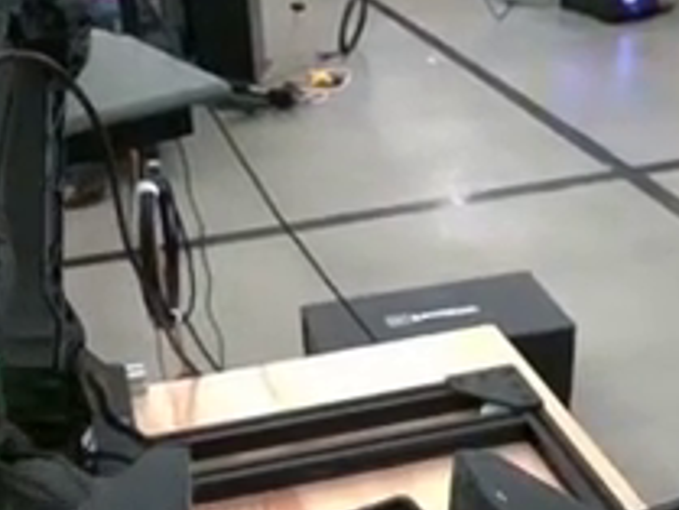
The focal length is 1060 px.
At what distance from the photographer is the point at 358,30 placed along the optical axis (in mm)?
5295

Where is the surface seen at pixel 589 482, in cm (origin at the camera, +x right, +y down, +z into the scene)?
(18.0, 16.7, 78.5)

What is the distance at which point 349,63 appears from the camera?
191.47 inches

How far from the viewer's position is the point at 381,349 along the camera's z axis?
3.227ft

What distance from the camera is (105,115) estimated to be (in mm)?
1216

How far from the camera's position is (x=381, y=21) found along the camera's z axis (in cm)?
546.2

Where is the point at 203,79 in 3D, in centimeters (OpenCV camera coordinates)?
(-17.1, -21.4, 129.8)

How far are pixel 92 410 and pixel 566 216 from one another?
109.37 inches

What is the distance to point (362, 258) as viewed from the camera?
3.16 meters

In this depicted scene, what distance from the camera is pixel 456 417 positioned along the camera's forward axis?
865 mm

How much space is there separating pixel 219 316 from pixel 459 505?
281.5 centimetres

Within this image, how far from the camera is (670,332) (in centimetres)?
273.5

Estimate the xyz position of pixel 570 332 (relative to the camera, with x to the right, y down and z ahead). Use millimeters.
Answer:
(475, 166, 2275)

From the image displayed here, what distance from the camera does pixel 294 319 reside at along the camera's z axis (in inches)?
112.55
